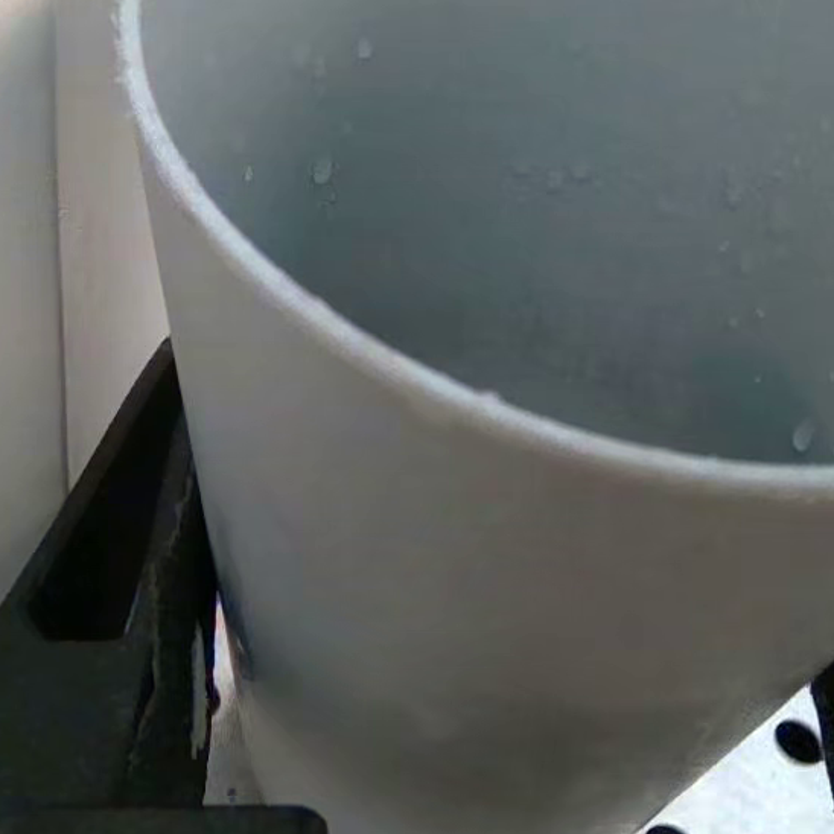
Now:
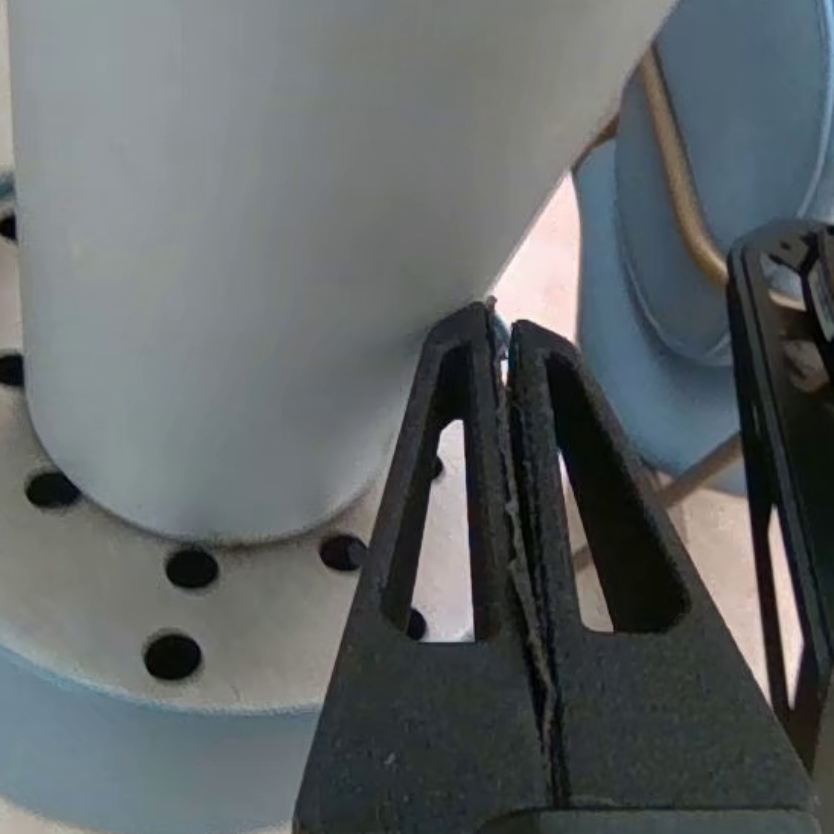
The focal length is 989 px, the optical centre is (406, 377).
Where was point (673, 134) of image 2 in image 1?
hidden
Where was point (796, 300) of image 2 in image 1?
out of view
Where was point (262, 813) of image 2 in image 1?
out of view
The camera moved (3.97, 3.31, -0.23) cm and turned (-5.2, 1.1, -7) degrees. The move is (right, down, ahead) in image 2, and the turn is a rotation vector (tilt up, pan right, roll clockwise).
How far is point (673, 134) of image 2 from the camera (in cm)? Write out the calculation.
Same point in image 1: hidden, so can't triangulate
Depth by eye ~ 77.9 cm
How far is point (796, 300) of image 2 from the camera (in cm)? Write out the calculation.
Same point in image 1: out of view, so can't triangulate
Depth by eye ~ 42.0 cm
